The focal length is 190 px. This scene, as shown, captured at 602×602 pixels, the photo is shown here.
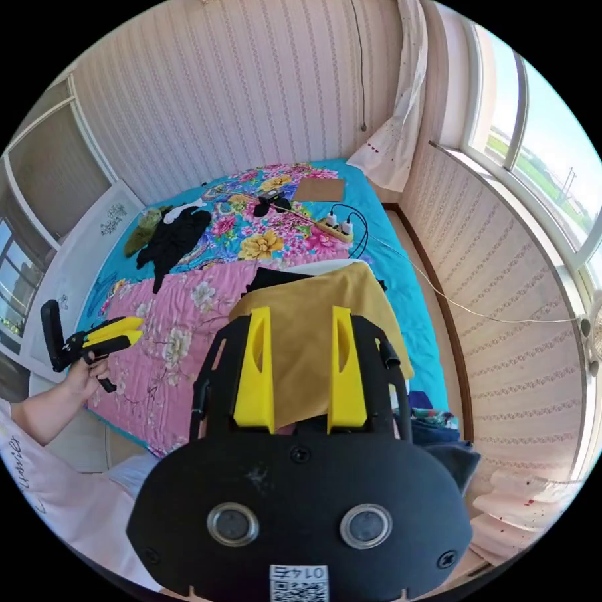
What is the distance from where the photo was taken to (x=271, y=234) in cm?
82.7

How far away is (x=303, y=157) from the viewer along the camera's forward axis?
123.1 cm

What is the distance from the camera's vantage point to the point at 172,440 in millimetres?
431

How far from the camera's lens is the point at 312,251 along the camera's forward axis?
75.4 centimetres

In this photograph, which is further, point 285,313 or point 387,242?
point 387,242

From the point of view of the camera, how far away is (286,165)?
122.2cm

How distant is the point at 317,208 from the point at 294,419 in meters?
0.924

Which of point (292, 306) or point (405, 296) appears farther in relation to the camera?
point (405, 296)

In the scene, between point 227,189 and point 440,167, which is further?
point 227,189

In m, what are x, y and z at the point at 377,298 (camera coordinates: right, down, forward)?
(0.114, -0.005, 0.266)

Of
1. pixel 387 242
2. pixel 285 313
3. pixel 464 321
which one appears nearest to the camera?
pixel 285 313

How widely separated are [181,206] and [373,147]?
1425 mm

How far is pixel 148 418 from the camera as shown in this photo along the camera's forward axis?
1.542ft

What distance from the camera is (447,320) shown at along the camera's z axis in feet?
3.366

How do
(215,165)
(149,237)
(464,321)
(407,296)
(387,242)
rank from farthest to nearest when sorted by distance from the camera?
(215,165) > (149,237) > (464,321) > (387,242) > (407,296)

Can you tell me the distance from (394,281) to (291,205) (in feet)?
2.148

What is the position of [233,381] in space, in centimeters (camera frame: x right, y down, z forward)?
(-2.8, 3.3, 7.0)

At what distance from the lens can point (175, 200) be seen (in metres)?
1.305

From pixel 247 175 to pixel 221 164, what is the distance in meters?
0.286

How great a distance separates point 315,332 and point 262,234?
703 millimetres

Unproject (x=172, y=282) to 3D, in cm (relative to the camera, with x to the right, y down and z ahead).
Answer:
(-61.1, -9.5, 76.8)

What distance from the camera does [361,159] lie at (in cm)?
107.1

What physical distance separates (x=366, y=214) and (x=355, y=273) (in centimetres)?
69.0
